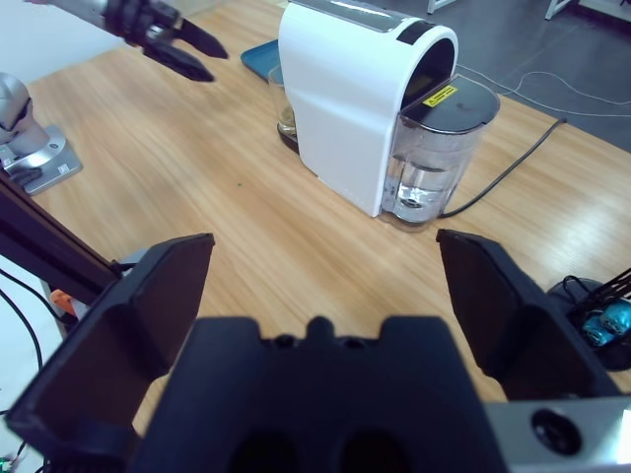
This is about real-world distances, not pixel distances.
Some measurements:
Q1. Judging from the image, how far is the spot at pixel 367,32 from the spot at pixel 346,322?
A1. 0.309 metres

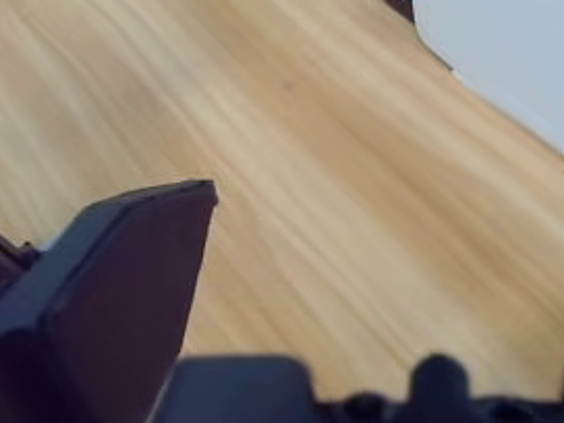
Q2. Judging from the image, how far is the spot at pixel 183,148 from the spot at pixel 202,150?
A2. 0.015 metres

